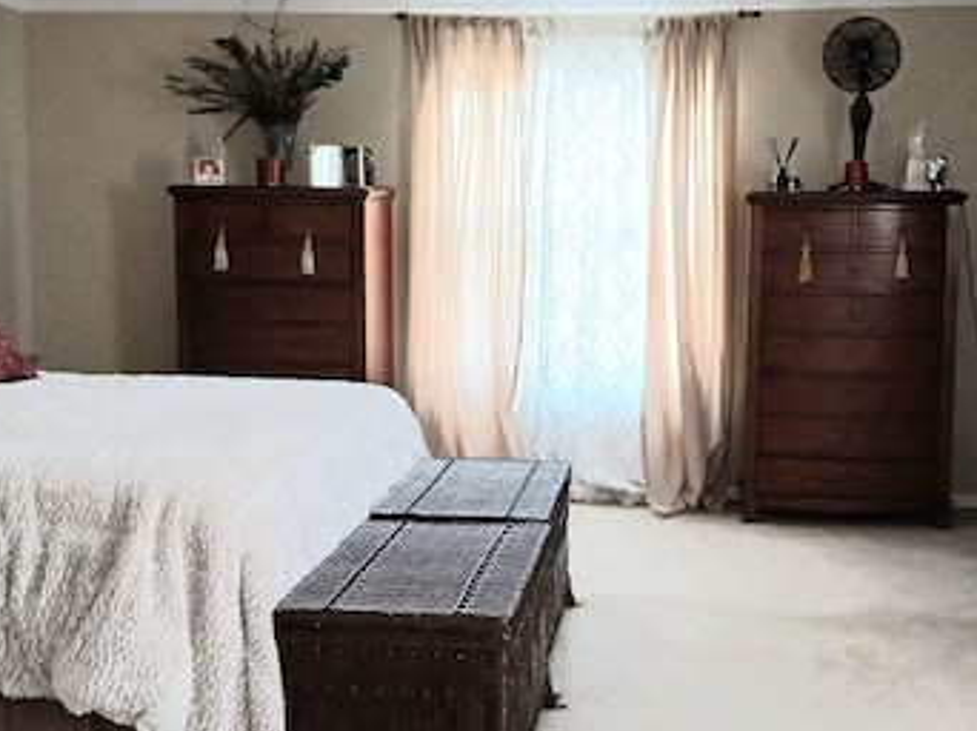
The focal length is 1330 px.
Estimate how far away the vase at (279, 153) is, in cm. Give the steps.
Edge pixels: (278, 121), (283, 184)
True size ≈ 29.4 cm
Size in the image = √((283 - 278)² + (184 - 121)²) = 63 px
Depth = focal length · true size / size in the image = 1330 · 29.4 / 63 = 620.7 cm
